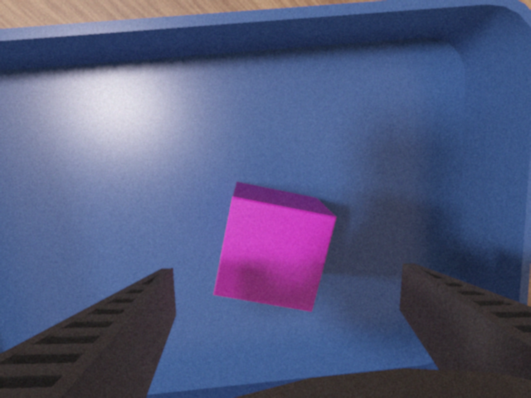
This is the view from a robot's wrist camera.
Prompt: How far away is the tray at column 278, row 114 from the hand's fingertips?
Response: Approximately 8 cm

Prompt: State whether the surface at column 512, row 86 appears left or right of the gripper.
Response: Right

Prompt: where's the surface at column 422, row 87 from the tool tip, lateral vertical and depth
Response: 7 cm right, 8 cm up, 6 cm forward

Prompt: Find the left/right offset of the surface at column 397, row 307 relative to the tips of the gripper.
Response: 7 cm right

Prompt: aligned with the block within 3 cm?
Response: Yes

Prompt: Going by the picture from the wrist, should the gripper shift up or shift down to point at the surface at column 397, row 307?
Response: Down

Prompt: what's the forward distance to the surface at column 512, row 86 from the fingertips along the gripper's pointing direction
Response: Approximately 3 cm

